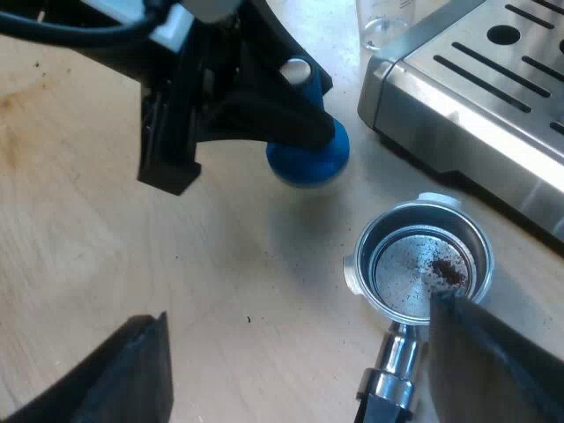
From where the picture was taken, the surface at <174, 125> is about 8.4 inches away.
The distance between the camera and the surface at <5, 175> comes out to 15.5 inches.
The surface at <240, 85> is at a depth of 9.0 inches.
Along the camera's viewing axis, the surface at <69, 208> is 14.5 inches out.
